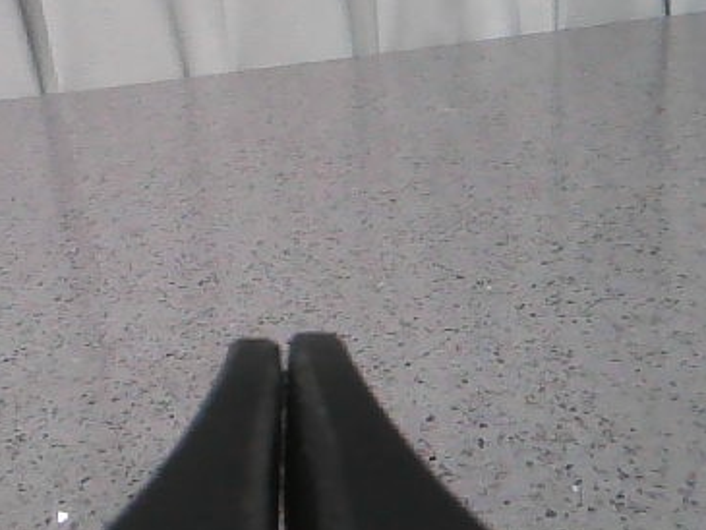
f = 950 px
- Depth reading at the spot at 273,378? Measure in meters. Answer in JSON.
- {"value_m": 0.105}
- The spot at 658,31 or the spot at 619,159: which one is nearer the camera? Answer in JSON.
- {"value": "spot at 619,159"}
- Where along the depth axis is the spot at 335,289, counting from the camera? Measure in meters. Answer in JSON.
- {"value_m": 0.412}
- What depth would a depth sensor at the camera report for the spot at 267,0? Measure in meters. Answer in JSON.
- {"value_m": 0.732}
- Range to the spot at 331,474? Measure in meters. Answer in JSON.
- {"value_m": 0.087}
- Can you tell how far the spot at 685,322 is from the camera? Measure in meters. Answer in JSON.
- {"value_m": 0.367}
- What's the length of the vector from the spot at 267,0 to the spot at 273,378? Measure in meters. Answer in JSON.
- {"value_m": 0.667}
